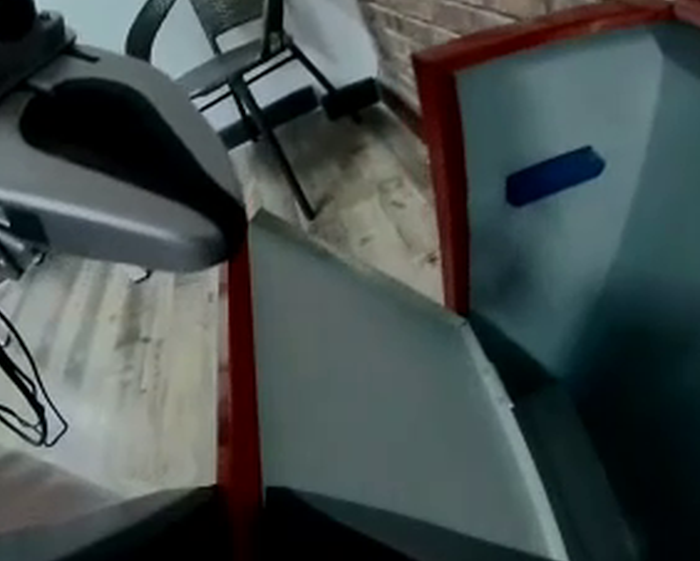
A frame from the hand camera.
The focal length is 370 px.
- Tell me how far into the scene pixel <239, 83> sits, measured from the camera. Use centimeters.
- 73.6 cm
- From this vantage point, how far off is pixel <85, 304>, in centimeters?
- 103.2 cm
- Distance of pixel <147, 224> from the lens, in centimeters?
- 9.9 cm
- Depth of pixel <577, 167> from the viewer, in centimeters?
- 25.1 cm
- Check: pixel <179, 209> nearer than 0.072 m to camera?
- no
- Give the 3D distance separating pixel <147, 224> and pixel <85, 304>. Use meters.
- 1.236 m
